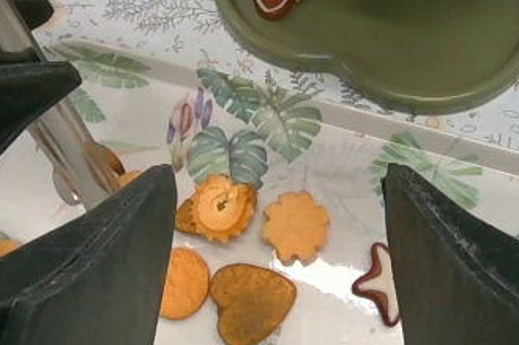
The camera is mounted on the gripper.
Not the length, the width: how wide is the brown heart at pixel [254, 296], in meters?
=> about 0.048 meters
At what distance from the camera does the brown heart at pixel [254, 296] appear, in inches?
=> about 14.8 inches
